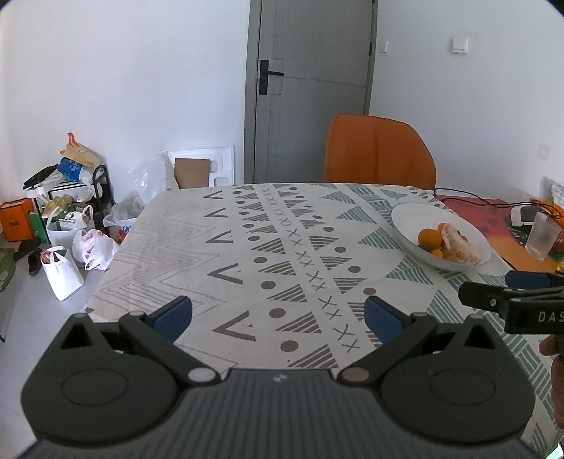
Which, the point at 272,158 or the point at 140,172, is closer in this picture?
the point at 140,172

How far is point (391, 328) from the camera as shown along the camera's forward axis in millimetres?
104

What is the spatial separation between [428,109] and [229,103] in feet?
3.93

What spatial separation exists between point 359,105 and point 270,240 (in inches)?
66.41

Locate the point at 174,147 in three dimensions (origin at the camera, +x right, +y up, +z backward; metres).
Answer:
(-0.705, 0.594, -1.580)

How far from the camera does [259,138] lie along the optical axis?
1.67m

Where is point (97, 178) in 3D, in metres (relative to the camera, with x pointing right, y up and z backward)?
(-1.204, 0.381, -1.395)

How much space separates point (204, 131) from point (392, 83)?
1.26m

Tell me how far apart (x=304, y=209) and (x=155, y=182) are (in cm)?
129.8

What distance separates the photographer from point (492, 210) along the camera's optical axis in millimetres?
625

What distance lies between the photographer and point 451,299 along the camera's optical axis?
1.019 feet

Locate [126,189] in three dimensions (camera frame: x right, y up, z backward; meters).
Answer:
(-1.092, 0.334, -1.621)

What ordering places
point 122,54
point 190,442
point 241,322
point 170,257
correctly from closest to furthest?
point 190,442 → point 241,322 → point 170,257 → point 122,54

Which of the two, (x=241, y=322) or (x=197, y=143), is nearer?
(x=241, y=322)

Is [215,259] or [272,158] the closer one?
[215,259]

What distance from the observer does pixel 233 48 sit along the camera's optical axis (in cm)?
131.8

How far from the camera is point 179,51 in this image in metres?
1.25

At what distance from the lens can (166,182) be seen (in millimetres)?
1489

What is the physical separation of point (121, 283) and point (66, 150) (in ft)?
5.53

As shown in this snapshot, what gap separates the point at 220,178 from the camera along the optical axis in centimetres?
174.0

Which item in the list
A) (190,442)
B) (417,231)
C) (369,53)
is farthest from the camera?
(369,53)

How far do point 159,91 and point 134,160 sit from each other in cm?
50.3

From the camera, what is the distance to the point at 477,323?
7.2 centimetres
